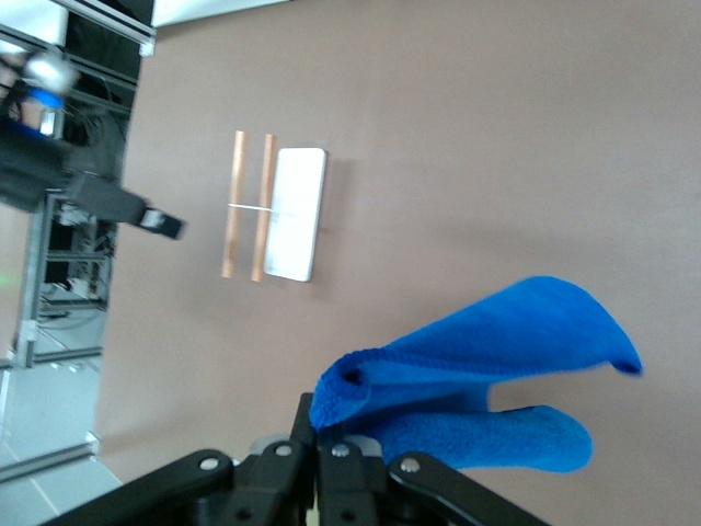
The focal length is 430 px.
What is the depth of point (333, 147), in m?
0.76
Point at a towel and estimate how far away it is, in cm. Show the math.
Location: (414, 393)
Edges: (445, 318), (507, 466)
Size in pixels = sqrt((507 - 445)^2 + (466 - 318)^2) = 160 px
Real size: about 6.1 cm
Distance from the camera = focal length * real size / size in pixels = 430 * 6.1 / 160 = 16.4 cm
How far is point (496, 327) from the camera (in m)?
0.17
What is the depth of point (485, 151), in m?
0.60
